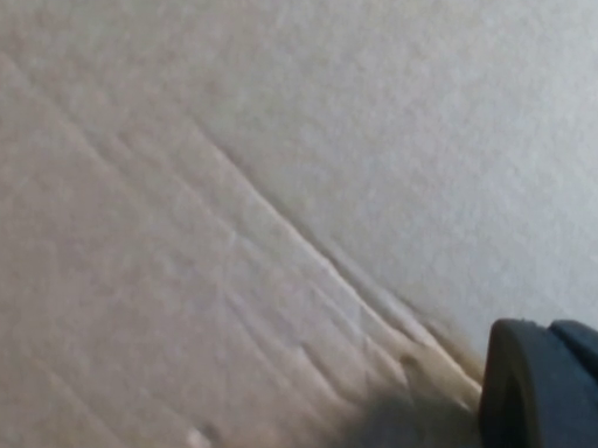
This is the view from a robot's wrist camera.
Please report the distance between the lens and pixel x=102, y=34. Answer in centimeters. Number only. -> 10.8
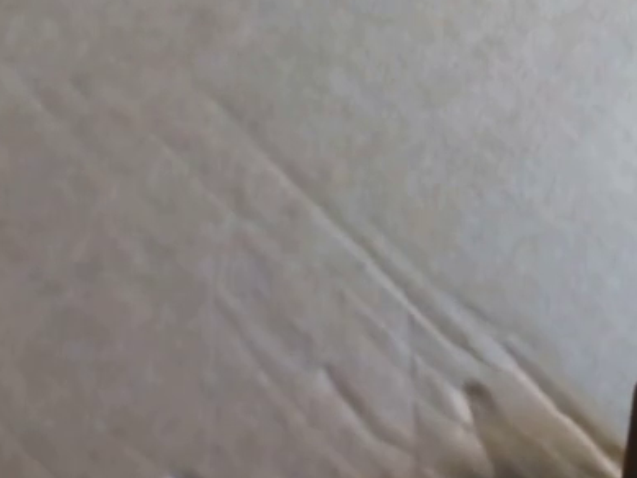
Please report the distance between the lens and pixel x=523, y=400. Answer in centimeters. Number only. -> 11.7
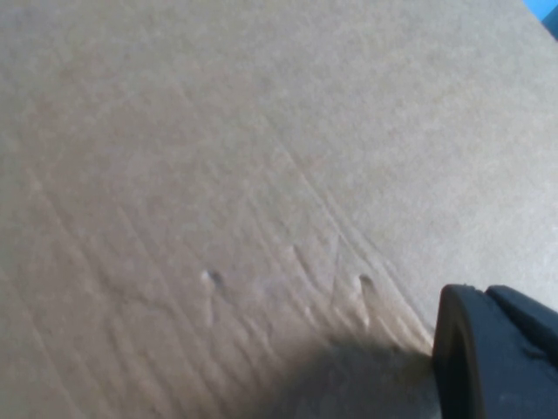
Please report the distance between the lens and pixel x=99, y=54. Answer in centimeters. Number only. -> 12.0
